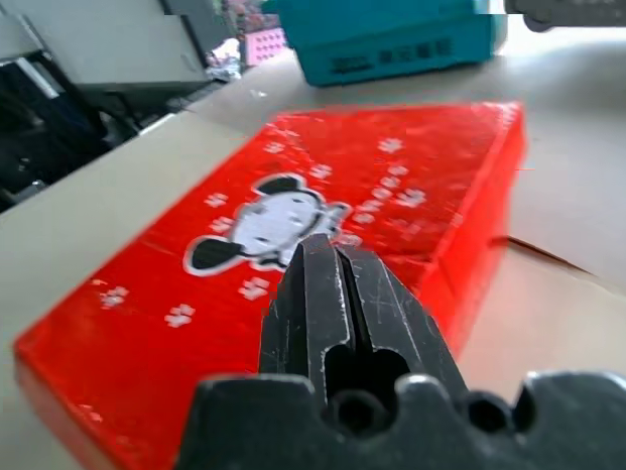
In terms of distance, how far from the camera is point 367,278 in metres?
0.079

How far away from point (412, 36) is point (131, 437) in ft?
1.379

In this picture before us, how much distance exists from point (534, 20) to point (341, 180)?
275 millimetres

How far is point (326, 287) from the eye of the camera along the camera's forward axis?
2.93 inches

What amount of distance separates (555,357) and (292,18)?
0.422 meters

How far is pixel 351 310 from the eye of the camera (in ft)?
0.238

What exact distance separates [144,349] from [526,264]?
0.577ft

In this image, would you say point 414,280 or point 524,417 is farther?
point 414,280

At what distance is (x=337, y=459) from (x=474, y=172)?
137mm

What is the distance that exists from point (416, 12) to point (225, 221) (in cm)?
31.8

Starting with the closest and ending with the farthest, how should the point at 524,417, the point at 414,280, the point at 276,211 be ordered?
the point at 524,417 → the point at 414,280 → the point at 276,211

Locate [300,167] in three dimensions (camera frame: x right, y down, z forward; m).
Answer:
(-0.007, -0.035, 0.210)

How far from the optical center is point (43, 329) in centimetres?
16.5

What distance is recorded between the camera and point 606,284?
17.7 centimetres

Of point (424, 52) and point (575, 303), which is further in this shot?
point (424, 52)

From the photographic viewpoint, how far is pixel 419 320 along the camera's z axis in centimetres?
7.1

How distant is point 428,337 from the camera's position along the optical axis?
68 millimetres

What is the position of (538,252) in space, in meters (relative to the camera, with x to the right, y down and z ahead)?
(0.112, 0.009, 0.200)

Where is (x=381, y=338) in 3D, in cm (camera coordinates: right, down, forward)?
(1.1, 1.7, 6.5)

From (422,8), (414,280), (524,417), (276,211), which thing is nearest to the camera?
(524,417)

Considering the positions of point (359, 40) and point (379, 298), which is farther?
point (359, 40)

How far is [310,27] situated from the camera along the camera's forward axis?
1.443 ft

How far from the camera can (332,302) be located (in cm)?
7.1
